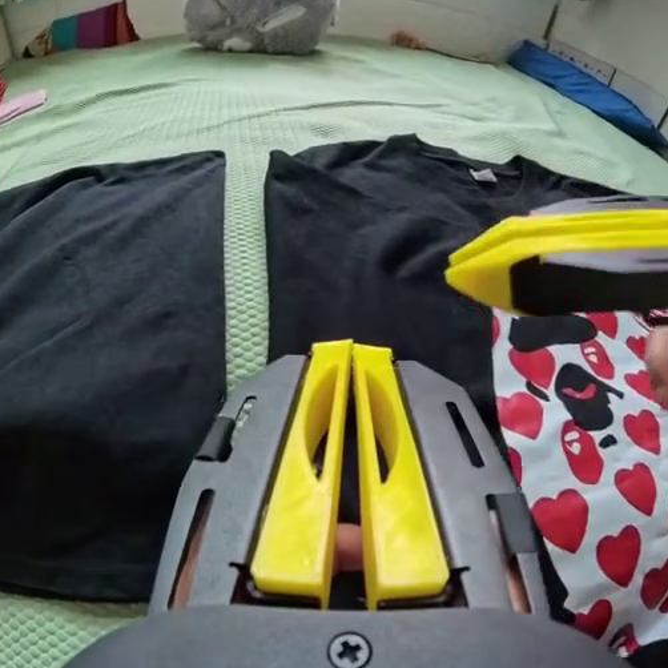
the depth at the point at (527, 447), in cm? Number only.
21.6
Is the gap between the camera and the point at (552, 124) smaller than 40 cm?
No
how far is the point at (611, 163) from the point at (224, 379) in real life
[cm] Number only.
86.8
